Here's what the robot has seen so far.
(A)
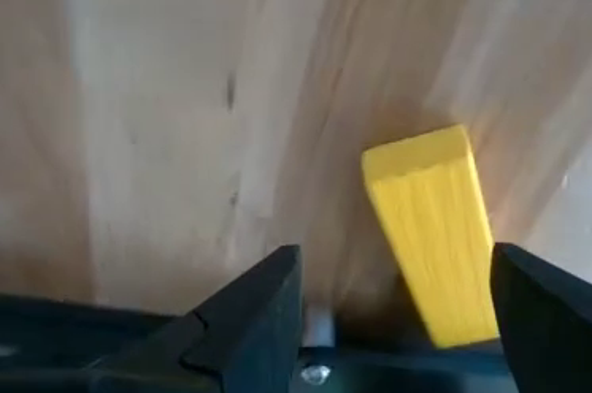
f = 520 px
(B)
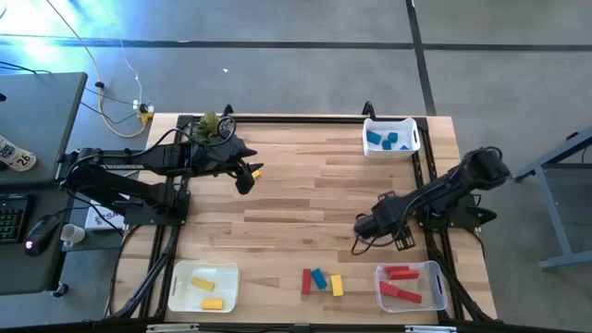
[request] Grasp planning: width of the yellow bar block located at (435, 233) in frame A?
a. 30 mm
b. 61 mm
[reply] a. 30 mm
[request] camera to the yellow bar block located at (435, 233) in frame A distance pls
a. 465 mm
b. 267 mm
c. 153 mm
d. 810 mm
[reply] c. 153 mm
